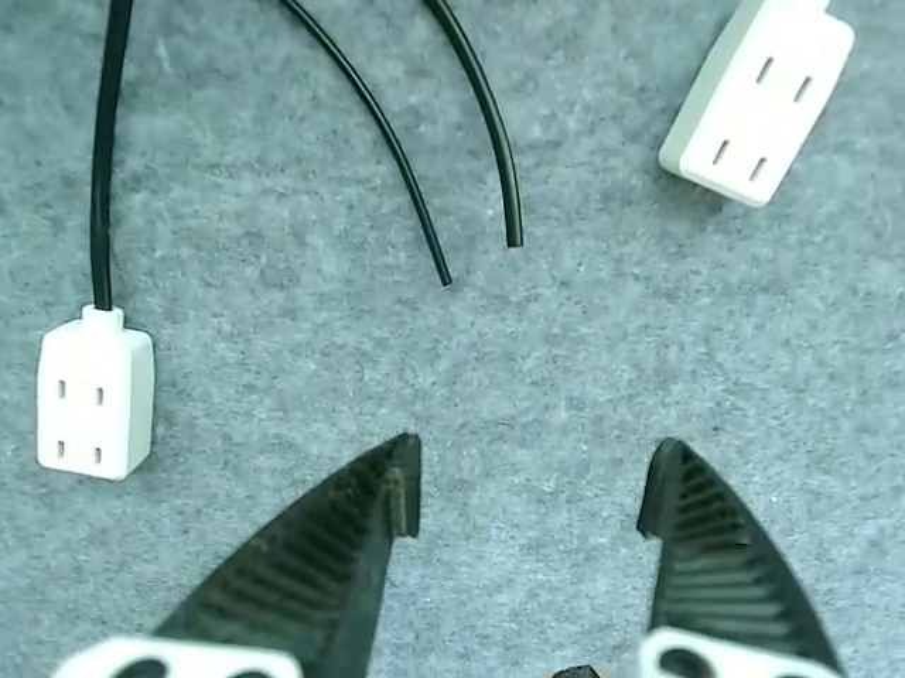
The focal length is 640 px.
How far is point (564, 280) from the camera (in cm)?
20.6
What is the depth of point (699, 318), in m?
0.211
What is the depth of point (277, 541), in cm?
9.5
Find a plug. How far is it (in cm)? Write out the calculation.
Location: (765, 84)
Edges: (705, 64), (816, 119)
Apparent size = sqrt((816 - 705)^2 + (119 - 64)^2) = 124 px
Actual size ≈ 3.3 cm
Distance from the camera = focal length * actual size / apparent size = 640 * 3.3 / 124 = 17.0 cm
